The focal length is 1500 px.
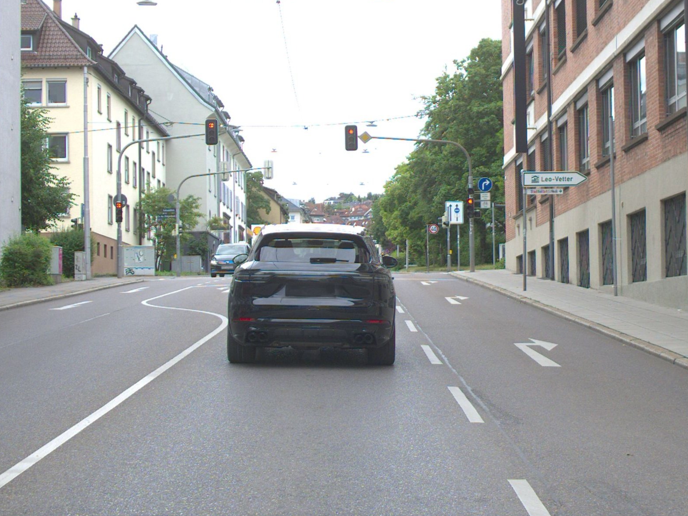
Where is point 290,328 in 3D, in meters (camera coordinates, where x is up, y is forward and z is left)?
(-0.77, 16.55, 0.59)

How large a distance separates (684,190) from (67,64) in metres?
55.5

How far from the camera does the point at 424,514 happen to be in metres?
8.37

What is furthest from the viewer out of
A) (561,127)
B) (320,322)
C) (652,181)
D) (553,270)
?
(553,270)

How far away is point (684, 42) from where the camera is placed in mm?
30600

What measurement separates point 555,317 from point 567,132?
55.8ft

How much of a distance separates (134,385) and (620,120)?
25186mm

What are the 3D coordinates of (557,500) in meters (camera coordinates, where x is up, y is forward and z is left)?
(-1.44, 8.95, -1.28)

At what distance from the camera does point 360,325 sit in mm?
16618

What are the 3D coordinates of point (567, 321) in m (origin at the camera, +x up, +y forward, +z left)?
(-1.21, 28.61, -4.27)

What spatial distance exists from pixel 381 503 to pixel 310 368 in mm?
8944

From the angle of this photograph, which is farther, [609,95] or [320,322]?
[609,95]

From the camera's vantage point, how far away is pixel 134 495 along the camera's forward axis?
29.2 feet

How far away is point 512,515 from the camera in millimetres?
8310

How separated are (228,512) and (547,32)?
44.4 m

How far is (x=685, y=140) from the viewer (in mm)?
29509

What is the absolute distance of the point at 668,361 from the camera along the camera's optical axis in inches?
785

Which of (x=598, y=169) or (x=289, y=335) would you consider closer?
(x=289, y=335)

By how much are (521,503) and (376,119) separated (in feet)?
175

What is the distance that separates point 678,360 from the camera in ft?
64.4

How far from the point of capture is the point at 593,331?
25950mm

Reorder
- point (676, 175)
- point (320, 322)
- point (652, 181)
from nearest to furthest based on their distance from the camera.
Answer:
point (320, 322)
point (676, 175)
point (652, 181)

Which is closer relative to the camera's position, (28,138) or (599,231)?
(599,231)
